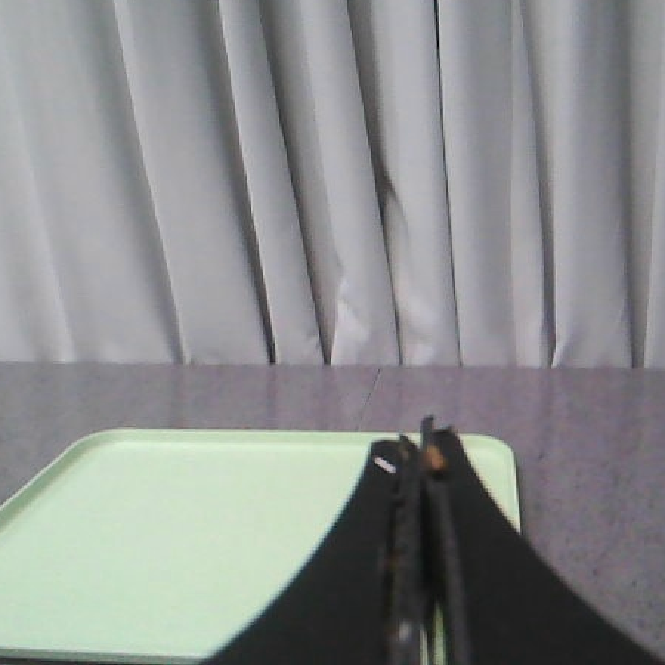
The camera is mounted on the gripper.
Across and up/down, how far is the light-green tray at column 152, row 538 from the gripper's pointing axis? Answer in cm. Go 17.7 centimeters left and 26.4 centimeters down.
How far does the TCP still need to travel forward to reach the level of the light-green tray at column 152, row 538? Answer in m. I'd say 0.313 meters.
